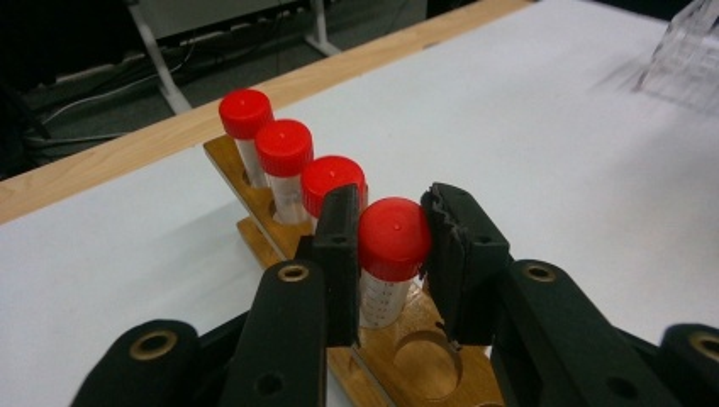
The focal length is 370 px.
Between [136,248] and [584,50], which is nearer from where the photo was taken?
[136,248]

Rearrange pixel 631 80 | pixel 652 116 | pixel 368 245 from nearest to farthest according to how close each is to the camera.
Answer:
pixel 368 245 → pixel 652 116 → pixel 631 80

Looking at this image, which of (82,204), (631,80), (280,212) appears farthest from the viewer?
(631,80)

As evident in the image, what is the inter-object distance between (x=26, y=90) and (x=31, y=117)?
1.601ft

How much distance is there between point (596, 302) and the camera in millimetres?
223

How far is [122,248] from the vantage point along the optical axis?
0.263 m

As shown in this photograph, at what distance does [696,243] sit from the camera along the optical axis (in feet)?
0.824

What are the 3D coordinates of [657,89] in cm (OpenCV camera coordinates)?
(30.3, -11.6, 36.9)

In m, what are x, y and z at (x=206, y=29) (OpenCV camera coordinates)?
(-0.774, -0.886, 1.859)

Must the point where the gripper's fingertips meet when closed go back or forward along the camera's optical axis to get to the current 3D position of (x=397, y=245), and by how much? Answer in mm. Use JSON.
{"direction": "back", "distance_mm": 26}

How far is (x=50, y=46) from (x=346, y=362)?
206.1 centimetres

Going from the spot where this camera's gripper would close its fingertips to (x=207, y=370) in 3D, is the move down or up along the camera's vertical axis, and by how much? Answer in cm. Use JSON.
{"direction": "down", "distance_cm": 2.3}

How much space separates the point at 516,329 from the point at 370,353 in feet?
0.193

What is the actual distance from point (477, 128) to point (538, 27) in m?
0.261

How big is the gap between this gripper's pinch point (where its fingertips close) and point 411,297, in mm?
30

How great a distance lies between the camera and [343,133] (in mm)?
348

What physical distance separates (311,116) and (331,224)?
0.304 m

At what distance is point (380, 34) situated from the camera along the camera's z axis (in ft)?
6.202

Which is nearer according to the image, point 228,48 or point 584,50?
point 584,50

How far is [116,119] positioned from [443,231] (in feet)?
5.705

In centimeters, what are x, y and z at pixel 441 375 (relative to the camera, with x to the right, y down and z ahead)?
(2.7, 5.6, 11.9)

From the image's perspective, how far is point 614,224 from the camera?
0.264m

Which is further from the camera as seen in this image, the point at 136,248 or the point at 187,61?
the point at 187,61

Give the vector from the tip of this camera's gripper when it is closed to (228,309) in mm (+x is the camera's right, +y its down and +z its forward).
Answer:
(-91, 59, 115)

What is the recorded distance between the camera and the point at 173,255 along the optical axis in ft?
0.844

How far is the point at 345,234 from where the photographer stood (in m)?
0.077

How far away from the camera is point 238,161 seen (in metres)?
0.191
